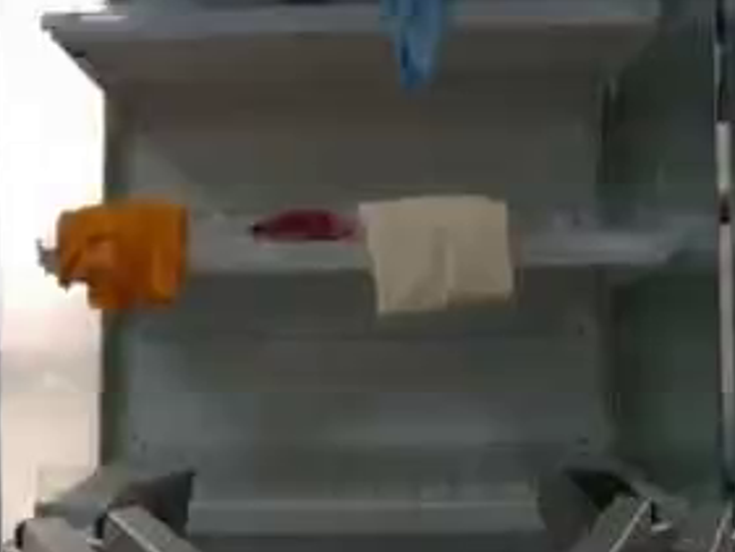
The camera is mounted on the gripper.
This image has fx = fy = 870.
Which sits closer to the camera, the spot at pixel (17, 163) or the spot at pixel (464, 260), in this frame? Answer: the spot at pixel (464, 260)
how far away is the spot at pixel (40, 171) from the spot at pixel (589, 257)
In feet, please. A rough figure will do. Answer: 4 feet
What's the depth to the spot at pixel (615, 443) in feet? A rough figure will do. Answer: 5 feet
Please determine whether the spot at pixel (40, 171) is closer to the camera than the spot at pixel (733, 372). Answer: nope
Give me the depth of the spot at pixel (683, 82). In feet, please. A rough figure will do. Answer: 4 feet
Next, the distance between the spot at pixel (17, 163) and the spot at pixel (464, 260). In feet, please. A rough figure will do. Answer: 4 feet
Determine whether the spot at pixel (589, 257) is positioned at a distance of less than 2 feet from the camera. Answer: nope
